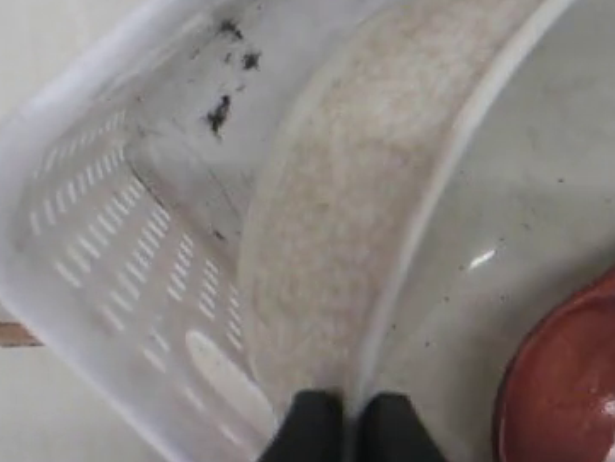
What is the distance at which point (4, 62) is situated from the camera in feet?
0.628

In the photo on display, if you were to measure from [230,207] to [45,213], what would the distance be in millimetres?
78

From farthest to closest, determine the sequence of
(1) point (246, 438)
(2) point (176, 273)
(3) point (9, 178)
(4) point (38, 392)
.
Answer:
(4) point (38, 392)
(2) point (176, 273)
(1) point (246, 438)
(3) point (9, 178)

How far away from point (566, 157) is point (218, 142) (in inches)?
3.18

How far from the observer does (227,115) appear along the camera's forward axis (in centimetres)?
20.1

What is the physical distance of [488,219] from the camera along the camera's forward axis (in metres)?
0.190

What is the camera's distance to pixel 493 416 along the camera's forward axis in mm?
185

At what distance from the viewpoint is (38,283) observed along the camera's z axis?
4.71 inches

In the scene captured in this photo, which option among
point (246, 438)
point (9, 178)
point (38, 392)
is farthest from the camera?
point (38, 392)

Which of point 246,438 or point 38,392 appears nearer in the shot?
point 246,438

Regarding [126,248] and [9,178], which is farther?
[126,248]

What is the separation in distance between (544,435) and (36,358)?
0.123 m

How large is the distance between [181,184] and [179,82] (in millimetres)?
24

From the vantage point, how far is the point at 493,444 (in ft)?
0.606

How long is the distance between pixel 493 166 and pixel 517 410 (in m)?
0.054

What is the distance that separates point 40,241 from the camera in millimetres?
125

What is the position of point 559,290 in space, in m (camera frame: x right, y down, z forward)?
(0.058, 0.014, 0.192)

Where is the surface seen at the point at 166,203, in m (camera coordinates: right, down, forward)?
(-0.034, -0.006, 0.201)

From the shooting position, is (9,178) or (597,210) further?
(597,210)

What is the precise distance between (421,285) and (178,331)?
2.35 inches

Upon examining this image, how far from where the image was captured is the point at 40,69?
19.3 cm

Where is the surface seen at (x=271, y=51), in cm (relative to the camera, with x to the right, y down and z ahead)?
(-0.8, -4.2, 19.8)

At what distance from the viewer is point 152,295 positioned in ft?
0.501
